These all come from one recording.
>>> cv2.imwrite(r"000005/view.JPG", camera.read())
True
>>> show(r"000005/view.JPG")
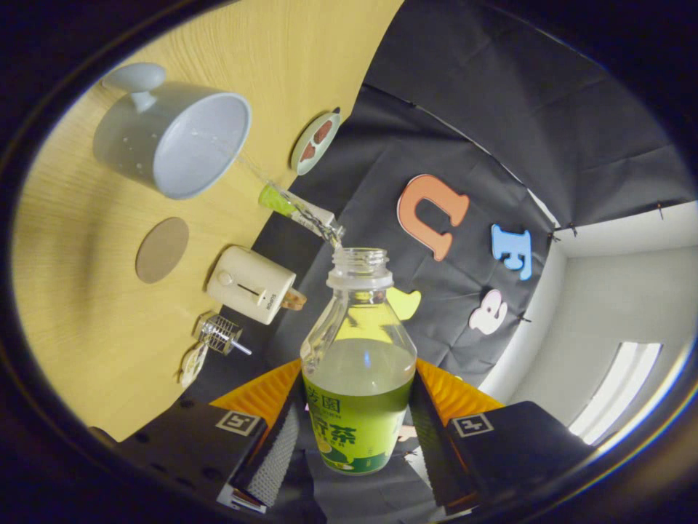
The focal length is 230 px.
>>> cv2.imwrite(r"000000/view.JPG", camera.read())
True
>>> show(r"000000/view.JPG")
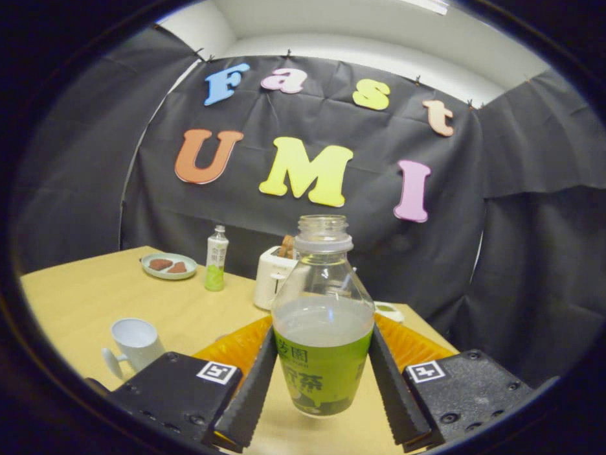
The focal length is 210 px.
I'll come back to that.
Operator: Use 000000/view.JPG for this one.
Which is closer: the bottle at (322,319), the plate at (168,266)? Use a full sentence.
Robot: Looking at the bottle at (322,319) and the plate at (168,266), what sits nearer the lens is the bottle.
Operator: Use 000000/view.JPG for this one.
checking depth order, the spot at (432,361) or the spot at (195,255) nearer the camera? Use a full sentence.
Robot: Between the spot at (195,255) and the spot at (432,361), the nearer to the camera turns out to be the spot at (432,361).
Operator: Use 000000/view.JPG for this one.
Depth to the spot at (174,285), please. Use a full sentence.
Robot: The distance from the camera to the spot at (174,285) is 51.7 cm.
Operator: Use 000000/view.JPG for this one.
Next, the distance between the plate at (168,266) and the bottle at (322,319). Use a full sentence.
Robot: The vector from the plate at (168,266) to the bottle at (322,319) has a length of 71.4 cm.
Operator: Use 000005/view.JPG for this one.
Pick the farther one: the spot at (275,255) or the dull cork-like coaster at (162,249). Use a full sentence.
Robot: Of the spot at (275,255) and the dull cork-like coaster at (162,249), the one with the larger depth is the spot at (275,255).
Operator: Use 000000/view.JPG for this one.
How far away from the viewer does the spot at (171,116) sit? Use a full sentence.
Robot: Along the camera's viewing axis, the spot at (171,116) is 80.4 cm out.
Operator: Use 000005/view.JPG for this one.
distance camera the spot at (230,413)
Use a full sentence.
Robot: Seen from the camera, the spot at (230,413) lies at a depth of 6.5 cm.
